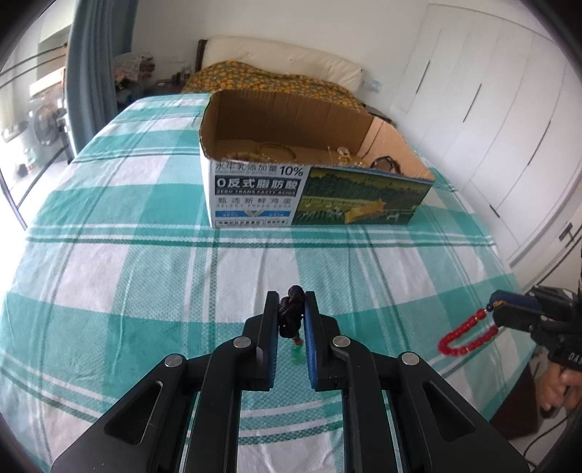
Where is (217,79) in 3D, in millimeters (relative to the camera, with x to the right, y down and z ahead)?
(-601, -1368, 1467)

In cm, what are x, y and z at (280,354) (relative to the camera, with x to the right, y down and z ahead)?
(-0.7, 8.6, 15.6)

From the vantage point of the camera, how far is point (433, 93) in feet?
5.45

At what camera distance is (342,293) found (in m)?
0.20

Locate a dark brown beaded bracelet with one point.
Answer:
[291, 312]

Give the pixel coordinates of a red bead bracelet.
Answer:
[465,336]

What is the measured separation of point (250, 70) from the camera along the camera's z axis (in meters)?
1.57

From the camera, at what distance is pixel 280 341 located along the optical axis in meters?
0.16

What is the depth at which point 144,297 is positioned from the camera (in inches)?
6.15

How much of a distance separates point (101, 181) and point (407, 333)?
42.3cm

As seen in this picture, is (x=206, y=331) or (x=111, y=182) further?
(x=111, y=182)

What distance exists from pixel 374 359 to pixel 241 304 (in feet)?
0.41

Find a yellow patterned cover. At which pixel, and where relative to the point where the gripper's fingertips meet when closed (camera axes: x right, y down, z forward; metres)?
(273, 80), offset (-0.140, -1.481, 1.512)

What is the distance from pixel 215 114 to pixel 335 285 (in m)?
0.28

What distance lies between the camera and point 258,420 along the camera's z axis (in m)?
0.12

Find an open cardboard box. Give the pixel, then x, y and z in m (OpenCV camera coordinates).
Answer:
(254, 196), at (-0.031, -0.041, 0.201)

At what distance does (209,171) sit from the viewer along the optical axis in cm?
17.0

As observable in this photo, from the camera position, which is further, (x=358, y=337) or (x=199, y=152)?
(x=199, y=152)

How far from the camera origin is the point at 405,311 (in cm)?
20.4

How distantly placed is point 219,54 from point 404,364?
7.859 feet

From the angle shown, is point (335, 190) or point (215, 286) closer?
point (215, 286)
